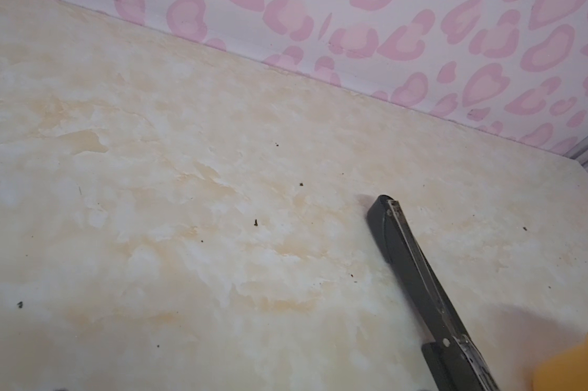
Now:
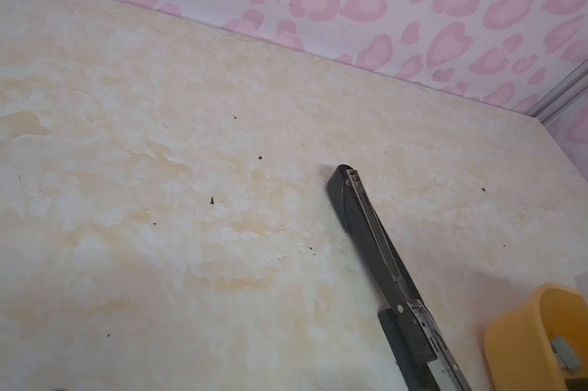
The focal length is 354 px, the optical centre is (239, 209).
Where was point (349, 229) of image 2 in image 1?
[390, 259]
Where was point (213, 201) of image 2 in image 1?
[257, 223]
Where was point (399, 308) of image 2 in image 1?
[445, 342]
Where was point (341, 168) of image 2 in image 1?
[382, 198]
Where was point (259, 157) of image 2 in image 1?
[300, 184]
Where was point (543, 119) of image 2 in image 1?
[583, 161]
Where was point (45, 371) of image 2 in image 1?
[98, 376]
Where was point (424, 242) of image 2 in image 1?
[465, 278]
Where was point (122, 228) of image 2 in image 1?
[172, 244]
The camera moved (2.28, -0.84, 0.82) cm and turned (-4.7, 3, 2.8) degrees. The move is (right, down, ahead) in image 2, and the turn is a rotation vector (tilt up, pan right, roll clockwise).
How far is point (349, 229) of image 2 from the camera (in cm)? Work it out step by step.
Same point in image 1: (390, 259)
Lens distortion: small
Corrected for the turn = (390, 259) rotated by (4.7, -3, -2.8) degrees = (369, 222)
Parallax in x = 369 - 349 = 20 px
Pixels from centre = 369 - 239 = 130 px
Depth = (focal length * move right - pixels from centre * move ahead) / parallax = (354 * 2.28 - 130 * 0.82) / 20 = (807.12 - 106.6) / 20 = 700.52 / 20 = 35.0 cm
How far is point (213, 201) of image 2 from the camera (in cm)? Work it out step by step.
Same point in image 1: (257, 223)
Lens distortion: small
Corrected for the turn = (257, 223) rotated by (4.7, -3, -2.8) degrees = (238, 194)
Parallax in x = 238 - 213 = 25 px
Pixels from centre = 238 - 239 = -1 px
Depth = (focal length * move right - pixels from centre * move ahead) / parallax = (354 * 2.28 - (-1) * 0.82) / 25 = (807.12 - (-0.82)) / 25 = 807.94 / 25 = 32.3 cm
